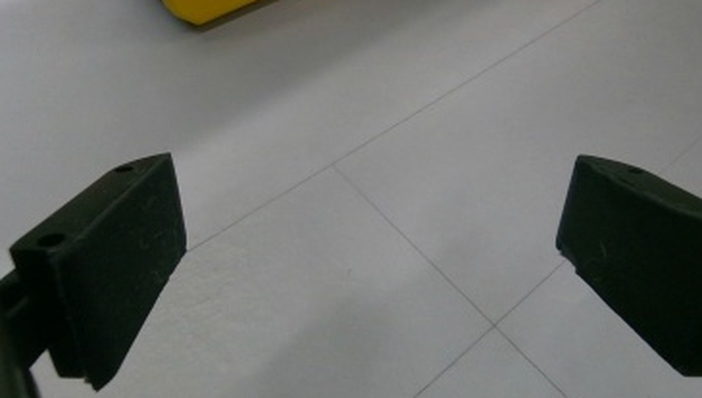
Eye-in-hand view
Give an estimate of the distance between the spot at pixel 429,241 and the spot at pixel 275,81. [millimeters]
119
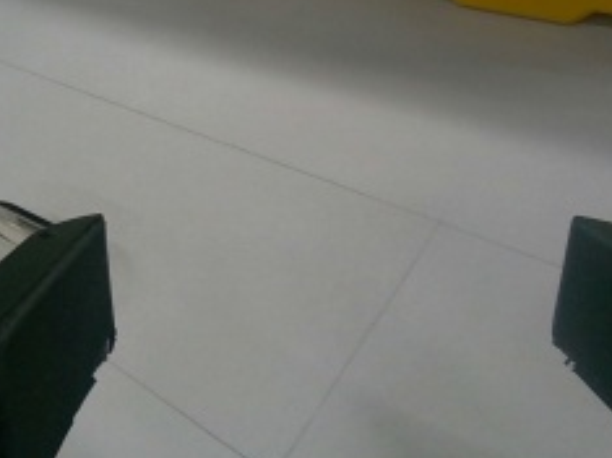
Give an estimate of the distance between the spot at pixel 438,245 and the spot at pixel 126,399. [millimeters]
104
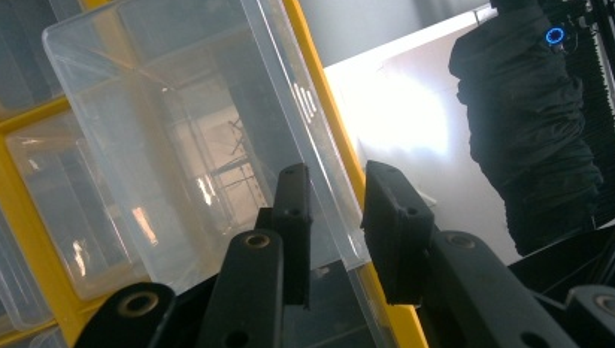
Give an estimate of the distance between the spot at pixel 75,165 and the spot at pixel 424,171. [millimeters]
2327
